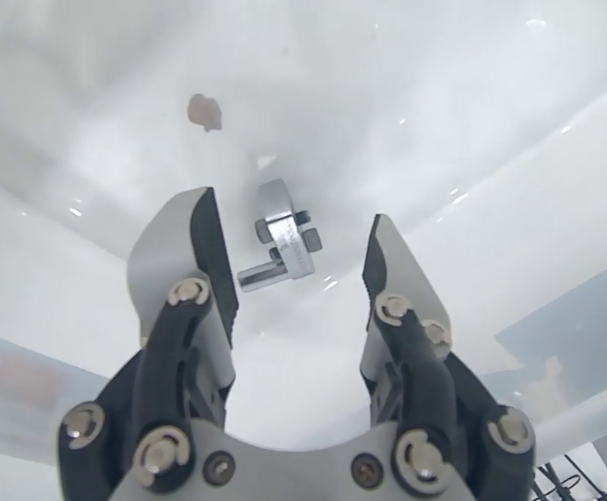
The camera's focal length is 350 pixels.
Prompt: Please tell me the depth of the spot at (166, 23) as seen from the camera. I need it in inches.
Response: Somewhere near 4 inches.

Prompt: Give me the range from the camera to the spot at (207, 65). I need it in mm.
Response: It's roughly 110 millimetres from the lens.

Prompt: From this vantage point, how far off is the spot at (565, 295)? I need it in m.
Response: Maybe 0.24 metres.

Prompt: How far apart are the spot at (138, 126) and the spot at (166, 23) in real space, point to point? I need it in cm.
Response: approx 4 centimetres

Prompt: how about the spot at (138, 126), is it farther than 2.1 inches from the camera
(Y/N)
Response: Y

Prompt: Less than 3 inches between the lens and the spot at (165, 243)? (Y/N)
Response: N

